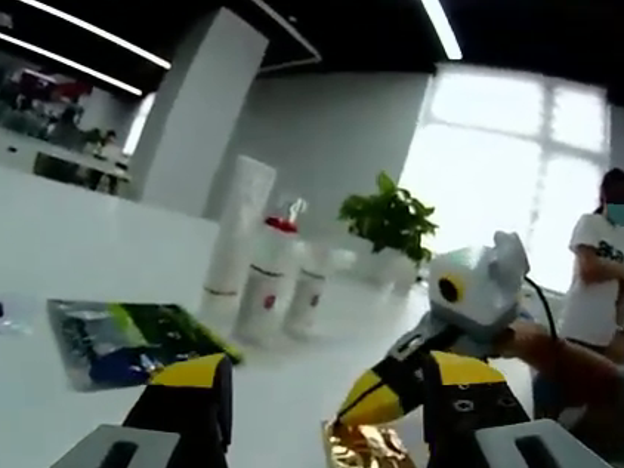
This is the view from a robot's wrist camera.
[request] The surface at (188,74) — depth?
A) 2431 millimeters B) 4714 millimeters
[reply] A
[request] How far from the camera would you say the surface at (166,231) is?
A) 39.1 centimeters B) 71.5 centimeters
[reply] B
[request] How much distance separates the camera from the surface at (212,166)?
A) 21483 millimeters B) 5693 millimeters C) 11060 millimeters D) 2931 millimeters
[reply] D
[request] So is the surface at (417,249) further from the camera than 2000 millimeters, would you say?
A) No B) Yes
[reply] A
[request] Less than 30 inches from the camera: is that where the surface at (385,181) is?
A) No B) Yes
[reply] A
